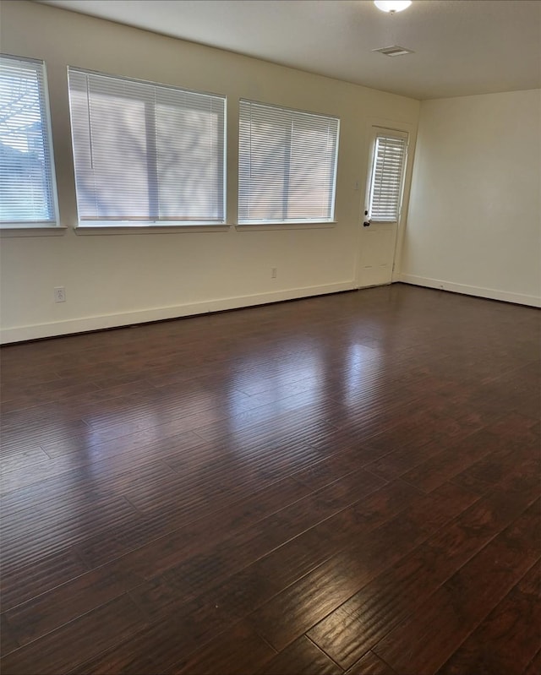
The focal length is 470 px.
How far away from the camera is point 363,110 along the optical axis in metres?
5.93

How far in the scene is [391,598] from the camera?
1652mm

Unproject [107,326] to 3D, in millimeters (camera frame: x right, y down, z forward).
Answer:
(-1550, -105, 4457)

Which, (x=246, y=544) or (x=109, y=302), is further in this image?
(x=109, y=302)

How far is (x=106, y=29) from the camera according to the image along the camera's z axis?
3854 mm

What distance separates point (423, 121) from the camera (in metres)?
6.72

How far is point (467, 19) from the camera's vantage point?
3.44 m

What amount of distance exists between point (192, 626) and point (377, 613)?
0.62 meters

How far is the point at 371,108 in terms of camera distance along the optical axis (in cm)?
602

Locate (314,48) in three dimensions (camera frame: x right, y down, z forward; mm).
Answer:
(409, -2662, 4309)

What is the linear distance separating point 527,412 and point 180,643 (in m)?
2.63

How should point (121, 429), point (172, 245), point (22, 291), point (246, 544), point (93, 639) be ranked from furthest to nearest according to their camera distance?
1. point (172, 245)
2. point (22, 291)
3. point (121, 429)
4. point (246, 544)
5. point (93, 639)

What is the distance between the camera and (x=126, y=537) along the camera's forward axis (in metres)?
1.90

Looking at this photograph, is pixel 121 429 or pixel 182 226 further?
pixel 182 226

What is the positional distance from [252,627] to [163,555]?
0.47 meters

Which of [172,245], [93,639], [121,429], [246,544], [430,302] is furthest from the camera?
[430,302]

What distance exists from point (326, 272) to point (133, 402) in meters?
3.80

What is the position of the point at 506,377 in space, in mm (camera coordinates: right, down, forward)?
(1879, 316, 3723)

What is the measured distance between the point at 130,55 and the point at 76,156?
1003mm

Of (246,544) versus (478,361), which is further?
(478,361)

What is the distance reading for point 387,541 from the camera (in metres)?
1.93

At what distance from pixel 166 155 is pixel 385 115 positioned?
332cm

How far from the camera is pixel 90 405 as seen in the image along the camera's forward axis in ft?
9.87
